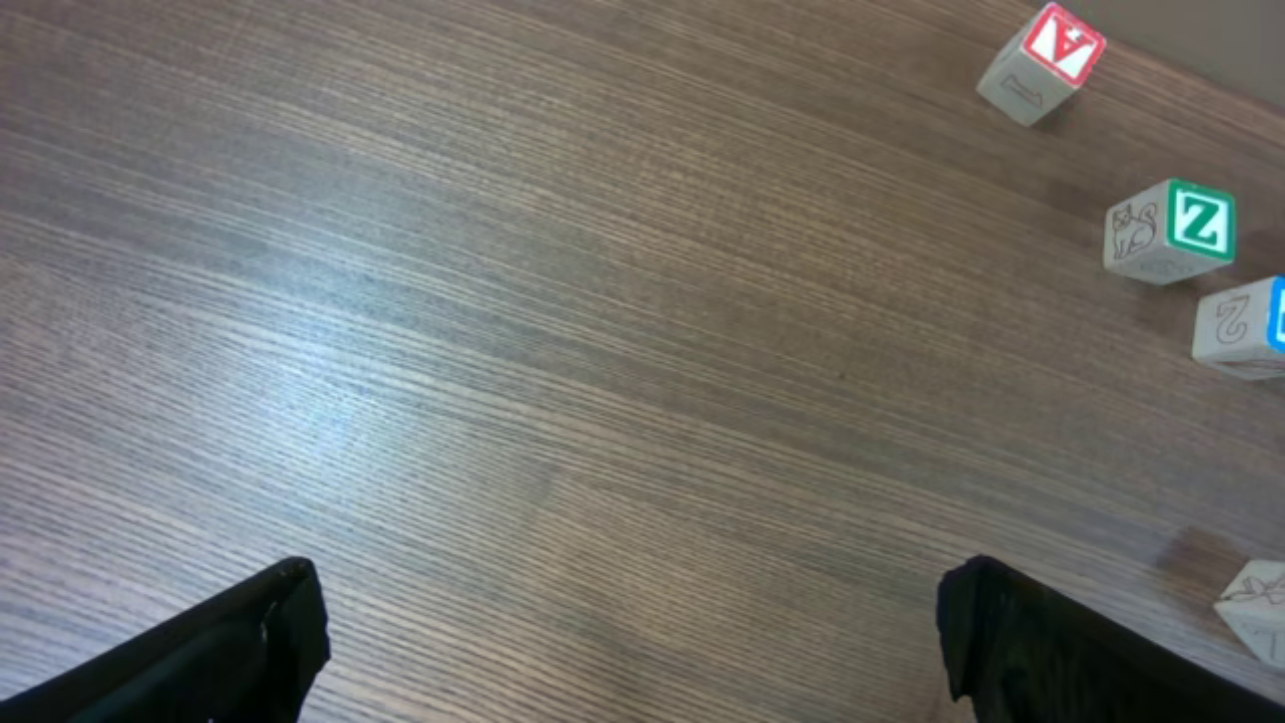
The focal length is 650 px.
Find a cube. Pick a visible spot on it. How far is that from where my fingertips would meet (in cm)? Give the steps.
Where the fingertips would meet: at (637, 593), depth ≈ 9.5 cm
Cube: at (1041, 67), depth ≈ 26.2 cm
Ahead = object depth - fingertip depth = 26.2 - 9.5 = 16.7 cm
Right of the fingertips ≈ 16.2 cm
Down from the fingertips ≈ -15.4 cm
Straight-line distance = √(ahead² + right² + down²) = √(16.7² + 16.2² + (-15.4)²) = 27.9 cm
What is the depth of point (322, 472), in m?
0.226
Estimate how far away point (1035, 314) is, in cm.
27.2
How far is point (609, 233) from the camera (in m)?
0.256
